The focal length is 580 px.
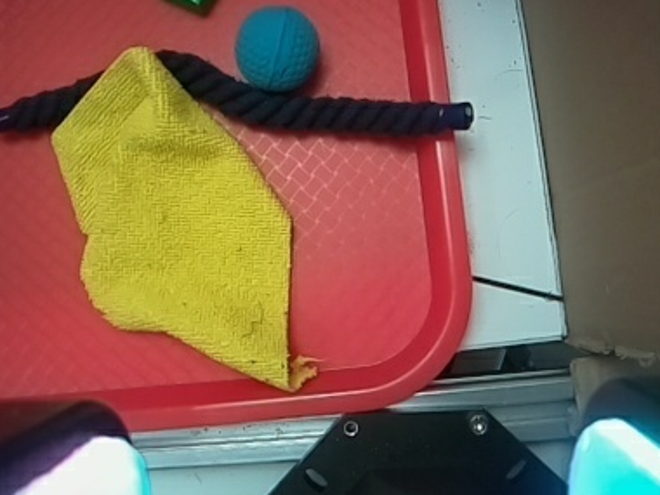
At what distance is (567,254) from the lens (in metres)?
0.27

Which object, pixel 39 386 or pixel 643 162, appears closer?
pixel 643 162

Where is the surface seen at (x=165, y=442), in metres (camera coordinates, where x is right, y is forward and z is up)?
(-0.081, 0.284, -0.096)

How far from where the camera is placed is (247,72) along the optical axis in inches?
10.62

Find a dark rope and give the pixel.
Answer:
(315, 115)

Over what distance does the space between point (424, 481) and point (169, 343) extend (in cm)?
13.8

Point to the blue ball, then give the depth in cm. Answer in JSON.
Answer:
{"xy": [278, 47], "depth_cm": 26.2}

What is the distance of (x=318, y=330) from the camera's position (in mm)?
285

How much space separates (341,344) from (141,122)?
0.474ft

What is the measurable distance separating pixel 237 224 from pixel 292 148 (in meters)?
0.05

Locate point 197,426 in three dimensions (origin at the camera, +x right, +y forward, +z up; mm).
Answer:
(-64, 277, -86)

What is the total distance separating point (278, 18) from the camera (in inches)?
10.38

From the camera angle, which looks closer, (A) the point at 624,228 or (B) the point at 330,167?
(A) the point at 624,228

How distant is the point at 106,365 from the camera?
28.8cm

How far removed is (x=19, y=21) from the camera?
0.986 ft

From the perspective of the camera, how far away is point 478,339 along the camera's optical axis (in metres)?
0.29

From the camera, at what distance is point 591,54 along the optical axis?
0.739ft

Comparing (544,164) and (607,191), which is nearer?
(607,191)

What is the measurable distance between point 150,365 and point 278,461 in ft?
0.26
